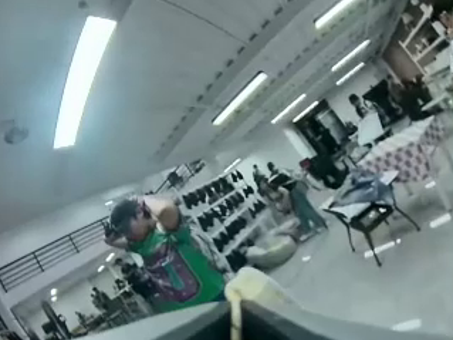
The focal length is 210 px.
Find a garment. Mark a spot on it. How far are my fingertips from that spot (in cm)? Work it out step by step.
Where the fingertips would meet: at (244, 293), depth ≈ 11.0 cm
Garment: at (185, 279), depth ≈ 111.7 cm
Ahead = object depth - fingertip depth = 111.7 - 11.0 = 100.7 cm
Right of the fingertips ≈ -25.5 cm
Down from the fingertips ≈ 41.5 cm
Distance = √(ahead² + right² + down²) = √(100.7² + (-25.5)² + 41.5²) = 111.9 cm
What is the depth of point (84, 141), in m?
2.236
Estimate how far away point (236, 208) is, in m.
4.184
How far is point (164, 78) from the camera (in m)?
2.282
